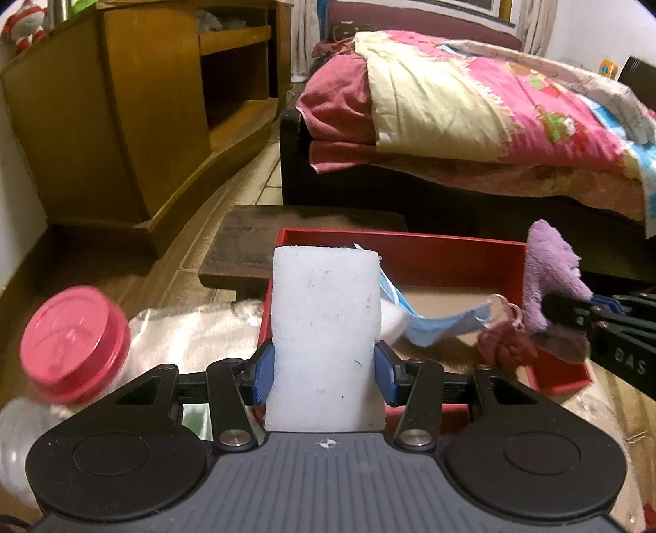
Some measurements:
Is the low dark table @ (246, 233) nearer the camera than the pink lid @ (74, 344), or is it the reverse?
The pink lid

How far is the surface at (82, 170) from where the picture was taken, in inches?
About 19.9in

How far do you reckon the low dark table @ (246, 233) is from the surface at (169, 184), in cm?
About 40.7cm

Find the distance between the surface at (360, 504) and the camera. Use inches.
About 1.7in

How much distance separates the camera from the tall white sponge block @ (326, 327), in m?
About 0.142m

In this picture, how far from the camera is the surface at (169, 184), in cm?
About 65.9cm

